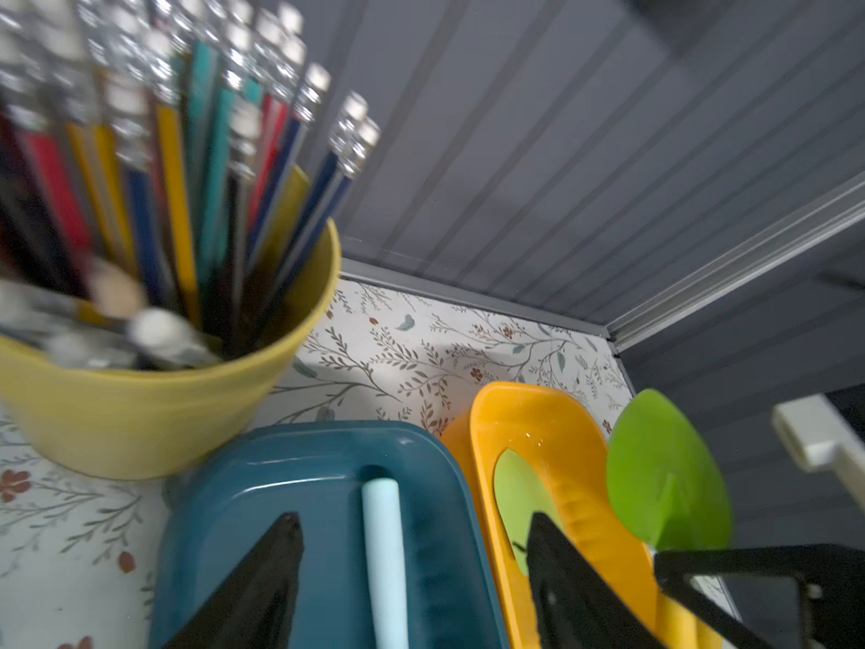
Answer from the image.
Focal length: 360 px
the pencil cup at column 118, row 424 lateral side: left
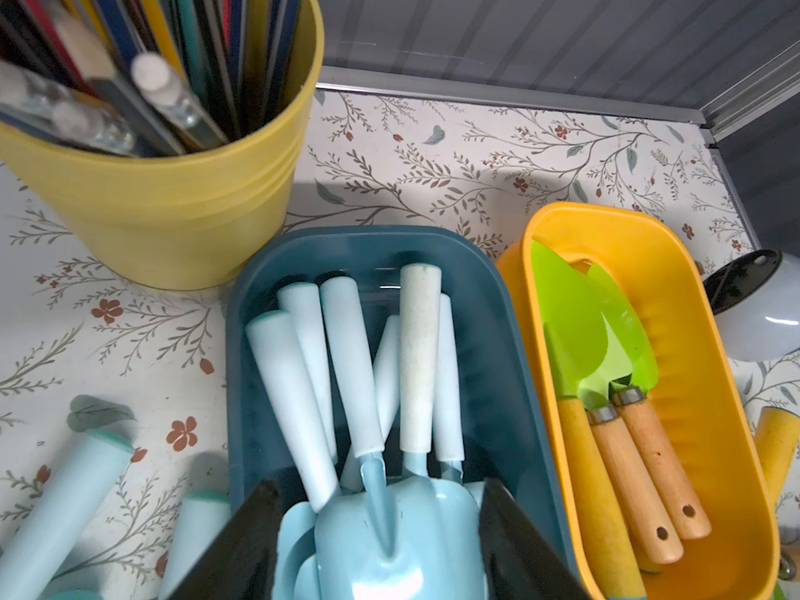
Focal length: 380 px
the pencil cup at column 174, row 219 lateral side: left
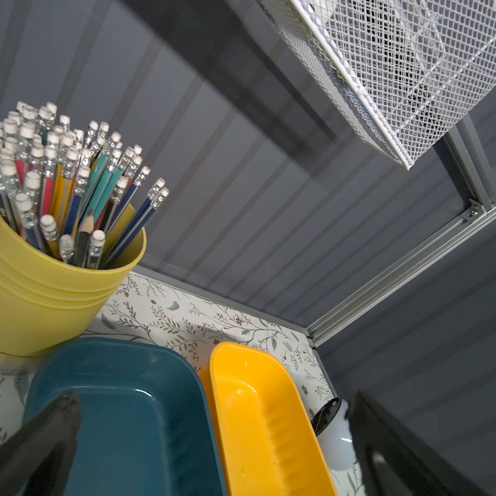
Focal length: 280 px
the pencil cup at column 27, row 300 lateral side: left
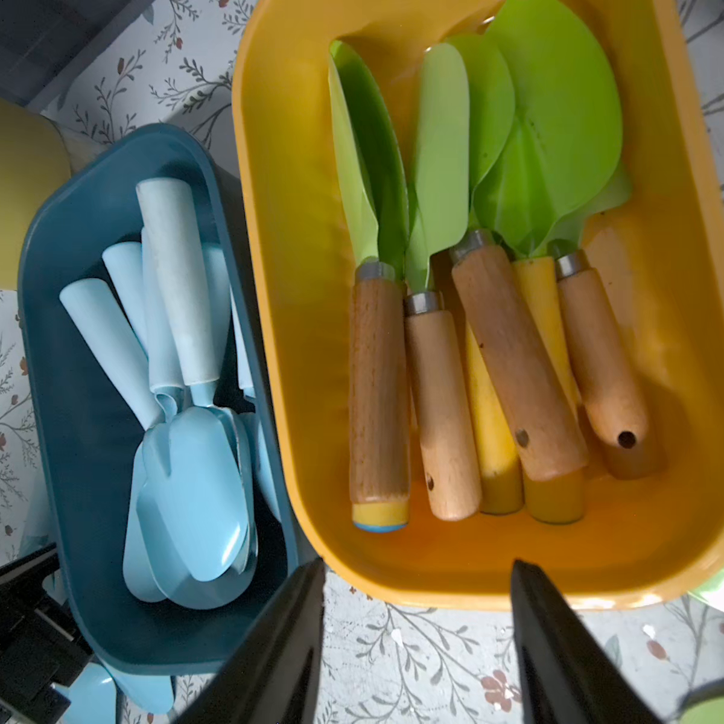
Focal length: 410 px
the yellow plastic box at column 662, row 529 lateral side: right
